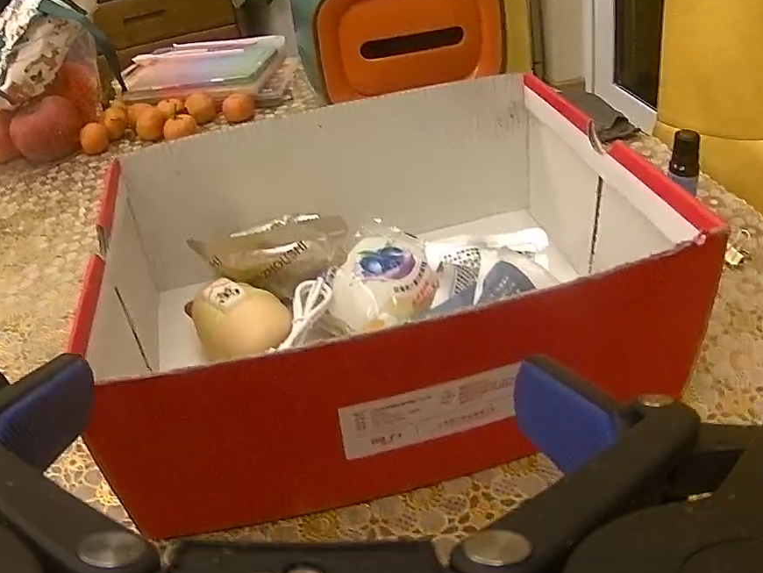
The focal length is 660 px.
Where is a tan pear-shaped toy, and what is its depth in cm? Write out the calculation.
Location: (238, 316)
Endpoints: (197, 334), (279, 300)
Apparent size = √((279 − 197)² + (334 − 300)²) = 89 px
Physical size ≈ 4.9 cm
Depth = focal length × physical size / apparent size = 660 × 4.9 / 89 = 36.3 cm
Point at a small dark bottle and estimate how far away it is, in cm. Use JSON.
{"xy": [686, 158], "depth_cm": 40.1}
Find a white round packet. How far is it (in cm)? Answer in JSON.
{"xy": [383, 281], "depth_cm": 34.6}
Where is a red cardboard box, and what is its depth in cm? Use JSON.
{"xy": [410, 443], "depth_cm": 25.8}
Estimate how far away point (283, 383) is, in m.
0.227
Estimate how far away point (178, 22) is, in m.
1.746
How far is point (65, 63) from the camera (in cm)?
69.0
